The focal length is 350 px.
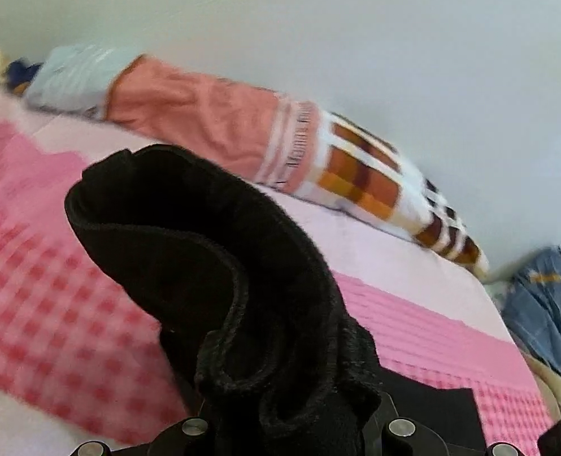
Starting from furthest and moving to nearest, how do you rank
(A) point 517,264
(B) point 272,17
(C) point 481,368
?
(A) point 517,264 → (B) point 272,17 → (C) point 481,368

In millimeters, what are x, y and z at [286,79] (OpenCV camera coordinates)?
(10, -287, 628)

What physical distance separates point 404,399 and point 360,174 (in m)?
0.383

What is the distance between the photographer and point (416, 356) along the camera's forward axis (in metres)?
0.420

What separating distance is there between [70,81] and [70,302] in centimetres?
37.9

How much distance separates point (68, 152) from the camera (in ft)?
1.235

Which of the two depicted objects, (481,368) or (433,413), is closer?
(433,413)

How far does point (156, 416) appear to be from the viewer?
0.722 ft

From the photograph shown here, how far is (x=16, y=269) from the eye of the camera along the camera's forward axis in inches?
9.73

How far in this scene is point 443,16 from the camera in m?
0.543

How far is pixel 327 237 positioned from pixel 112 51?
50.2 cm

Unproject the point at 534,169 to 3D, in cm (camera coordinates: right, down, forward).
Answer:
(67.9, -18.1, 74.8)

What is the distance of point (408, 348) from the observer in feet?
1.396

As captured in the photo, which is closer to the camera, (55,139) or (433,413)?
(433,413)

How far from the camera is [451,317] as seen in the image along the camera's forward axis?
55.1 cm

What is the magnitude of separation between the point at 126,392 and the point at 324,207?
0.469 metres

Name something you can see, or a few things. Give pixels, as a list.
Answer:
- black pants (239, 283)

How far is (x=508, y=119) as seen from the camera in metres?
0.670
